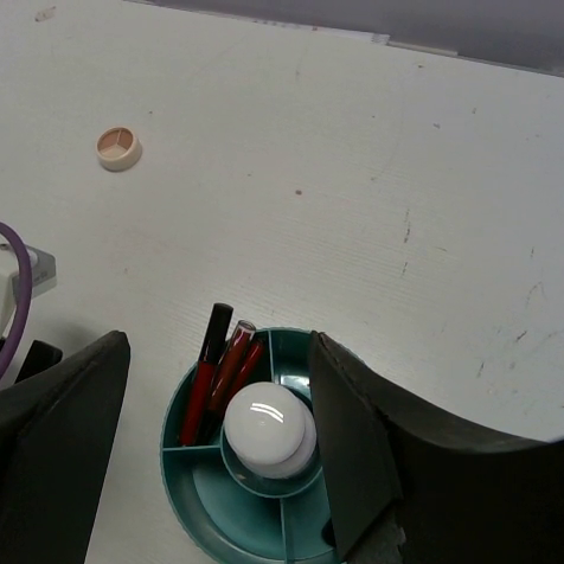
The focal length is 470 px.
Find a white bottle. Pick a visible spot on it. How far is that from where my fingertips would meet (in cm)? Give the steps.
Where the fingertips would meet: pixel (217, 343), depth: about 14.9 cm
White bottle: pixel (268, 428), depth: about 19.6 cm
Ahead = object depth - fingertip depth = 19.6 - 14.9 = 4.7 cm
Right of the fingertips: about 1.9 cm
Down from the fingertips: about 4.1 cm
Straight-line distance = sqrt(ahead^2 + right^2 + down^2) = sqrt(4.7^2 + 1.9^2 + 4.1^2) = 6.5 cm
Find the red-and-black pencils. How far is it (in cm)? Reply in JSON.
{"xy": [223, 370], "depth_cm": 30.7}
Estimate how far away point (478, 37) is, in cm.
51.0
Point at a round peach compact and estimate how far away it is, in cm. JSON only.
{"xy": [117, 146], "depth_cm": 50.8}
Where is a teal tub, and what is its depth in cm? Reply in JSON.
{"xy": [200, 521], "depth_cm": 30.5}
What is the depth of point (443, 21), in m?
0.512
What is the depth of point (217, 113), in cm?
52.0
